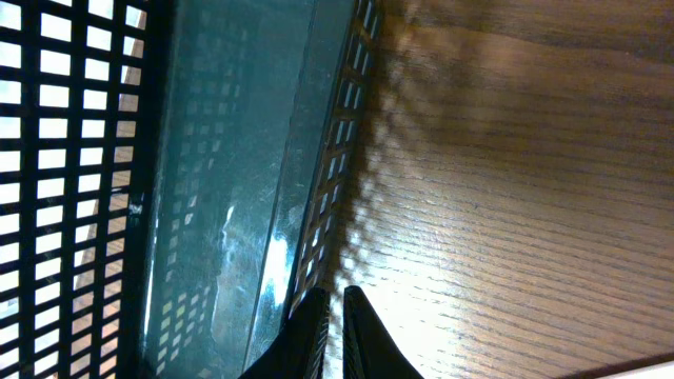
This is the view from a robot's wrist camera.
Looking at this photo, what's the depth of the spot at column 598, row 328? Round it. 5 inches, roughly.
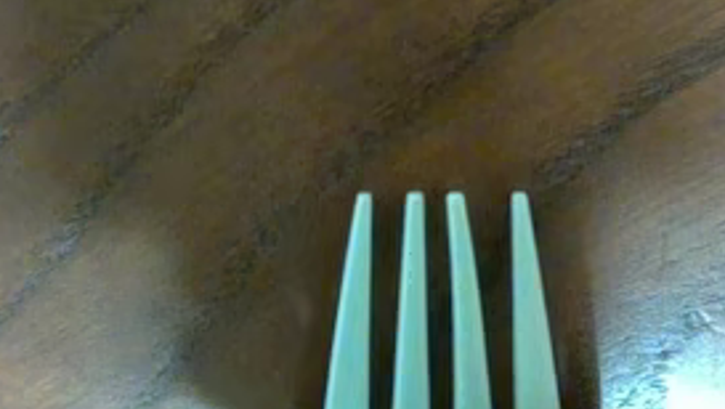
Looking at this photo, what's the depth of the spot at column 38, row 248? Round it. 4 inches, roughly.
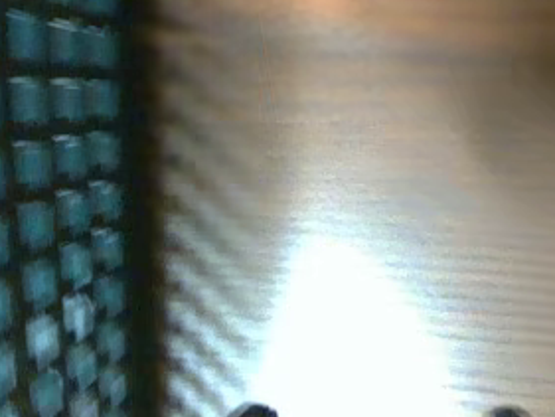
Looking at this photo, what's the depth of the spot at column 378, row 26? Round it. 6 inches, roughly.
